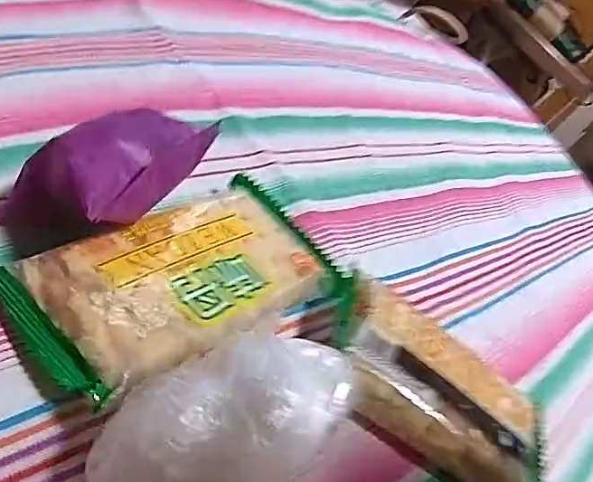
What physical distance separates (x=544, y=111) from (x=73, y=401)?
2.042 metres

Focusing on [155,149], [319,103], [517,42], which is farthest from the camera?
[517,42]

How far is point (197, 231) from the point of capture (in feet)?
0.586

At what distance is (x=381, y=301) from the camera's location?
203mm

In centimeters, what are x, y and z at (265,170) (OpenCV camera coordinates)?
(-1.3, -3.2, 25.0)

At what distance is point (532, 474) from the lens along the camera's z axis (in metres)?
0.190

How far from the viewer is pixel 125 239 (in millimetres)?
162

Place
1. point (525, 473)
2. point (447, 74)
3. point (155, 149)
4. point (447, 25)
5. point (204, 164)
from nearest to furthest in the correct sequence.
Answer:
1. point (155, 149)
2. point (525, 473)
3. point (204, 164)
4. point (447, 74)
5. point (447, 25)

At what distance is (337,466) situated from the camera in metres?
0.167

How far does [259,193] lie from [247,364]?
0.309 feet

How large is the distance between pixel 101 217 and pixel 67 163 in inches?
0.77

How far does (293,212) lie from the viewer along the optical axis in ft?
0.786

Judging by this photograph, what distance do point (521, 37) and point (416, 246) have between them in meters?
1.473

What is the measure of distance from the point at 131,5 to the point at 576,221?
381mm

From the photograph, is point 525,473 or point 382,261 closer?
point 525,473

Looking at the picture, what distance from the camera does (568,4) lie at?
1.705m

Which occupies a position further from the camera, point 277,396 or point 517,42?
point 517,42

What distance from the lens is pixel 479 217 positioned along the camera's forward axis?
0.333 m

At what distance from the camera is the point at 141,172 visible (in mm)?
156

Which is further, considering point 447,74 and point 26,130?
point 447,74

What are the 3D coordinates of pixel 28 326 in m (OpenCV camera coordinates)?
(-0.074, 0.021, 0.140)

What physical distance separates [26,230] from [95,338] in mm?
55

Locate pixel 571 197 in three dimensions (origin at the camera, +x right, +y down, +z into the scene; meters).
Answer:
(0.258, -0.057, 0.484)
